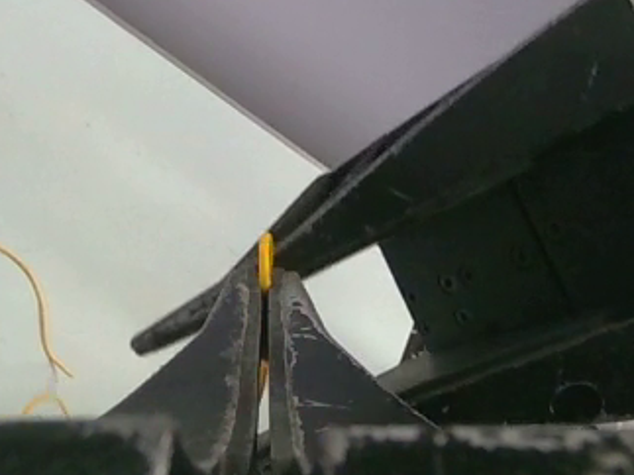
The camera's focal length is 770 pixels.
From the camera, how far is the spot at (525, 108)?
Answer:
152 millimetres
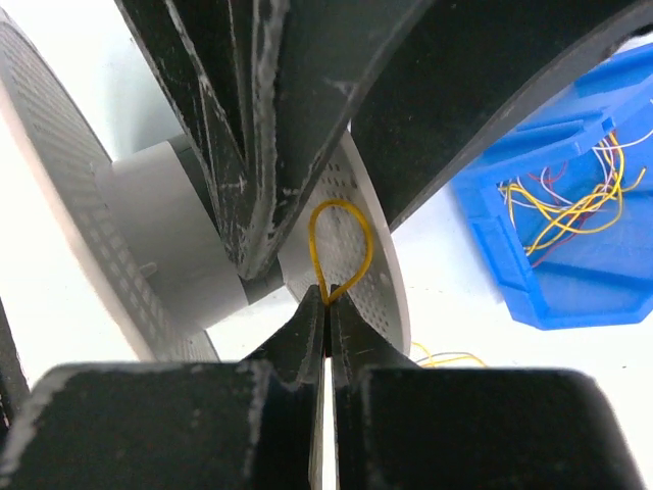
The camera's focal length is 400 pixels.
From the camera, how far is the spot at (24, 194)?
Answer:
236 millimetres
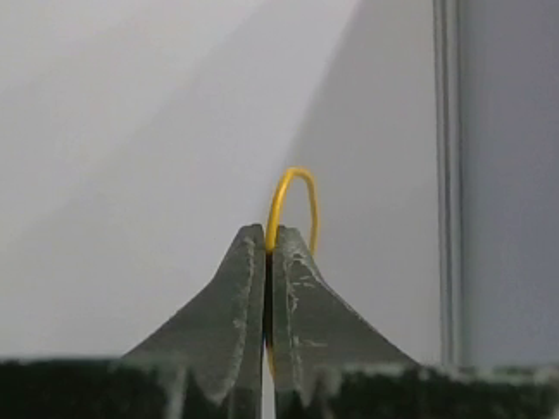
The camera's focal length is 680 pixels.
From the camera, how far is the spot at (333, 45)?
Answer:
835 millimetres
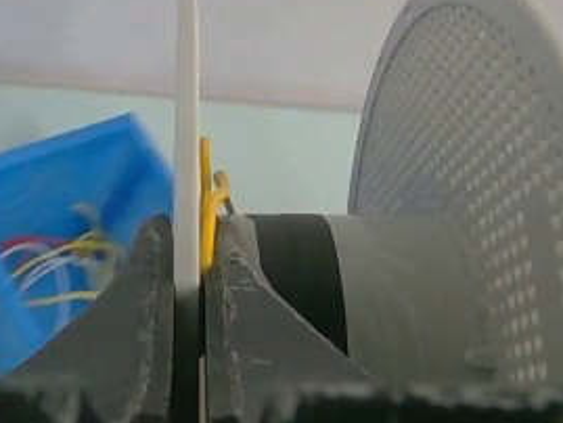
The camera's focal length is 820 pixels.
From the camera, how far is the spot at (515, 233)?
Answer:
166 millimetres
